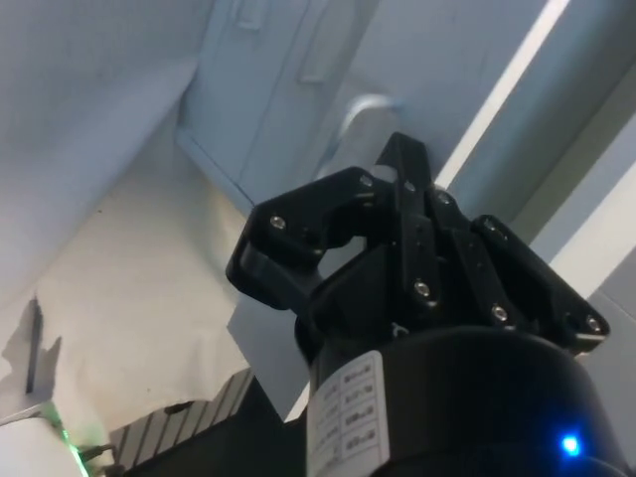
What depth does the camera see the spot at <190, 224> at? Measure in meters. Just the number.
0.680
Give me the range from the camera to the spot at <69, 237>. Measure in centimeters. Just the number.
55.4
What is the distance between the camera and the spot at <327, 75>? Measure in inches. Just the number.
16.9
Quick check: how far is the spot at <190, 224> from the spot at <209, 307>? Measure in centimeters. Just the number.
19.3
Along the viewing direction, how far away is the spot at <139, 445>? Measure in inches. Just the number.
39.6
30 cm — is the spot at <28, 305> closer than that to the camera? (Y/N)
N
